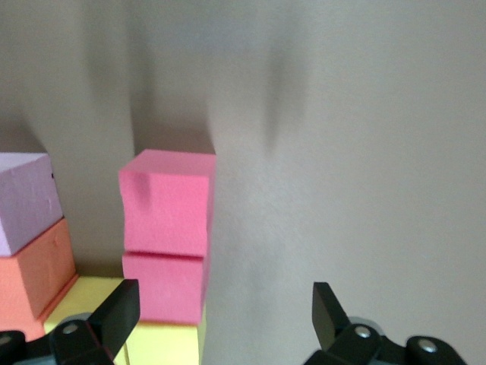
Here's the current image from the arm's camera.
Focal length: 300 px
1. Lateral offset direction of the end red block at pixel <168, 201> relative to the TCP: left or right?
left
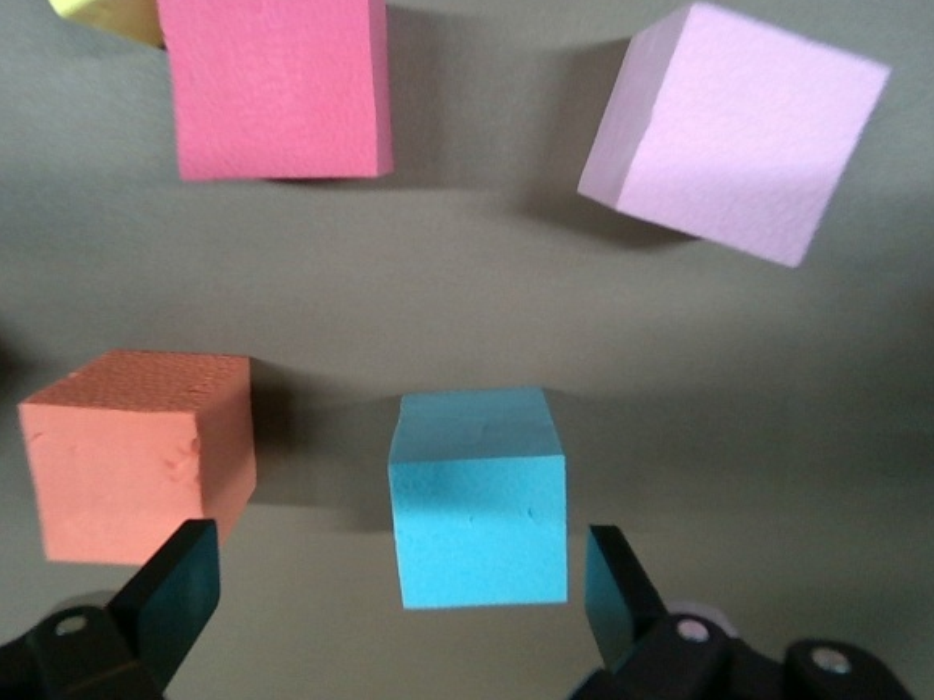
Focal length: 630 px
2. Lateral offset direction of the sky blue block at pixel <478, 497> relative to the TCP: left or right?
right
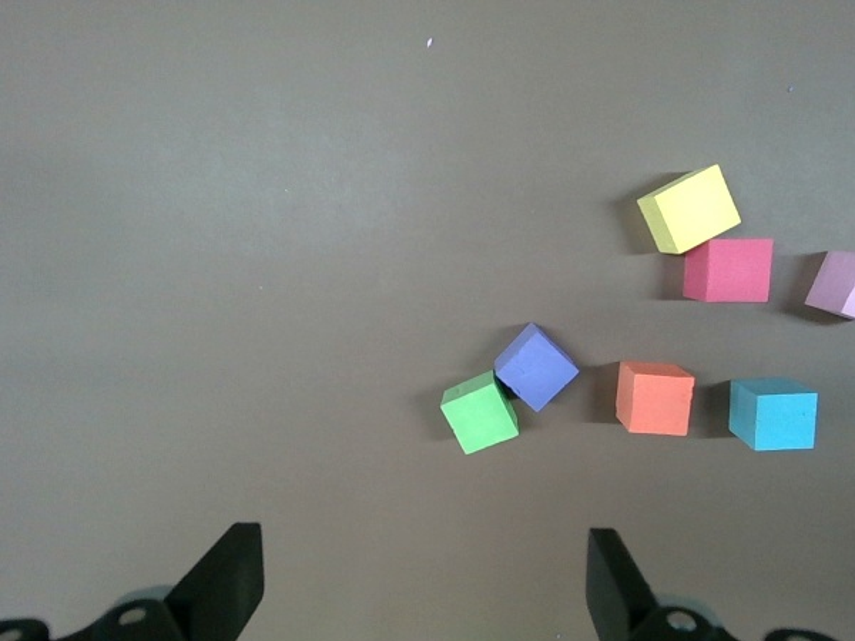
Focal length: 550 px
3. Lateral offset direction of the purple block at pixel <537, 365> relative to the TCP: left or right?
right
